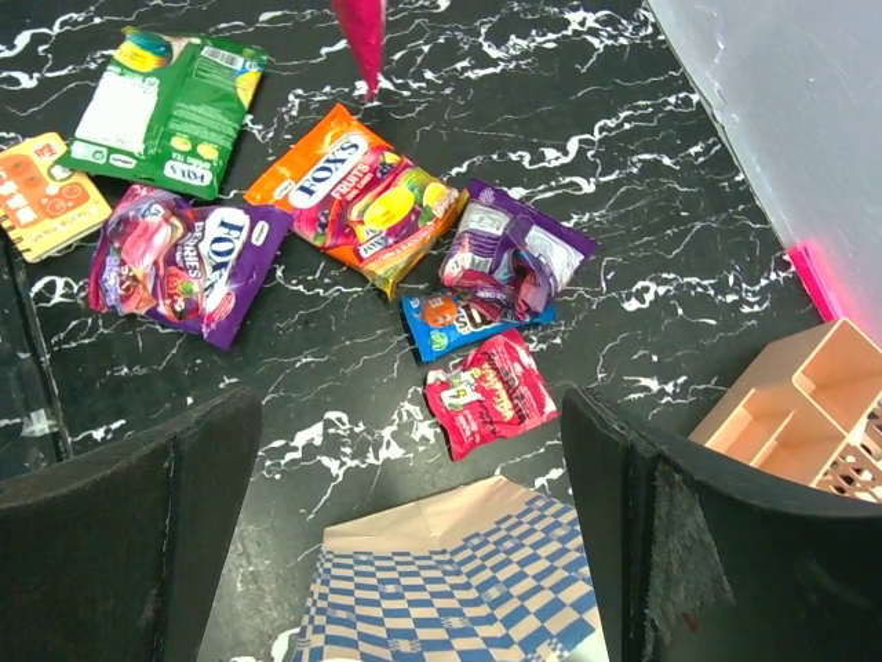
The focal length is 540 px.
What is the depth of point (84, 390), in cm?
44.6
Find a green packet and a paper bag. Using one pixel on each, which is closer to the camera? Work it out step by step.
Green packet: at (163, 117), depth ≈ 49.0 cm
Paper bag: at (473, 571), depth ≈ 27.7 cm
Compare the depths: 27.7 < 49.0
Closer: paper bag
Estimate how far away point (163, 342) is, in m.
0.464
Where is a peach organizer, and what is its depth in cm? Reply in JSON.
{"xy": [791, 419], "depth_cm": 45.6}
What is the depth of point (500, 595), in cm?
23.6
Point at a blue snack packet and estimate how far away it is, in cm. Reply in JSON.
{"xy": [445, 323], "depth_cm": 47.5}
